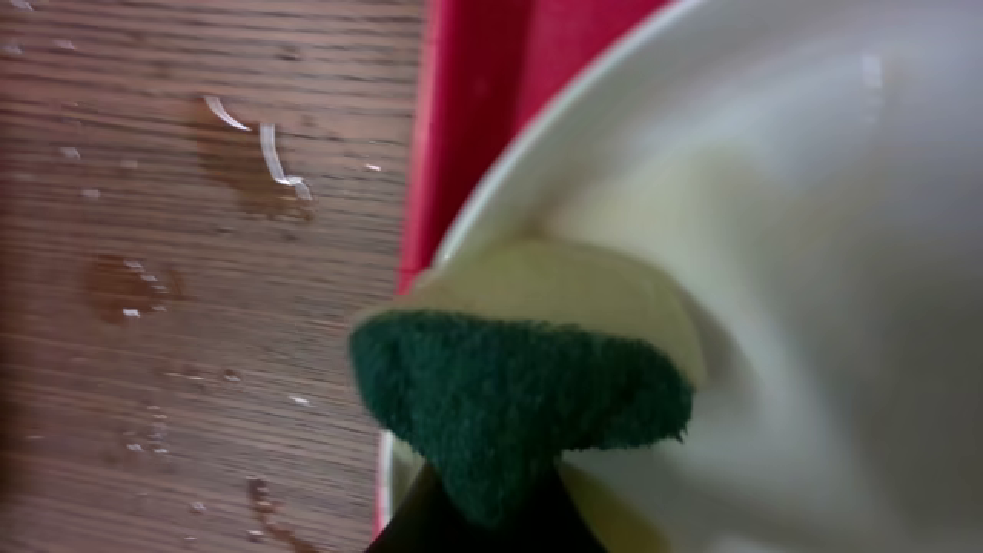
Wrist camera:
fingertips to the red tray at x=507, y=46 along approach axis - 24 millimeters
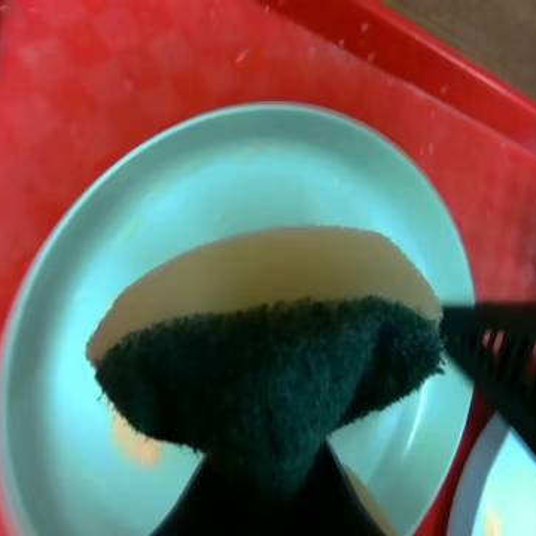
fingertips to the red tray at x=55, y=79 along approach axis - 83 millimeters
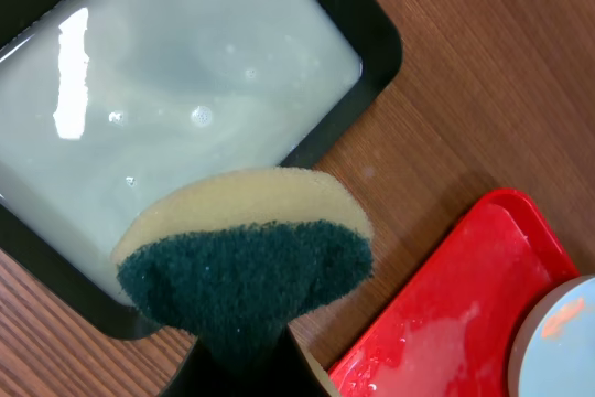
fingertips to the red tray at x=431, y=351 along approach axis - 150 millimeters
